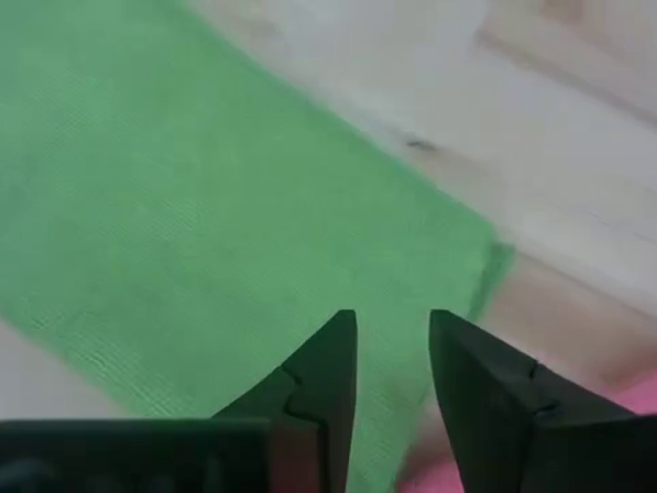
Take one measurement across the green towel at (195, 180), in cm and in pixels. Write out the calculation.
Actual size ≈ 15.0 cm
Opposite edges: (66, 361), (269, 77)
Apparent size = √((269 - 66)² + (361 - 77)²) = 349 px
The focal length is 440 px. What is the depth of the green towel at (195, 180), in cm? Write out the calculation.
Distance from the camera = focal length × actual size / apparent size = 440 × 15.0 / 349 = 18.9 cm
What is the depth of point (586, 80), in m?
0.19
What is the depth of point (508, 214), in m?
0.19
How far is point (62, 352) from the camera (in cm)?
18.8
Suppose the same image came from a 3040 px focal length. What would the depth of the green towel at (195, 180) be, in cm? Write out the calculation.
Distance from the camera = focal length × actual size / apparent size = 3040 × 15.0 / 349 = 130.7 cm
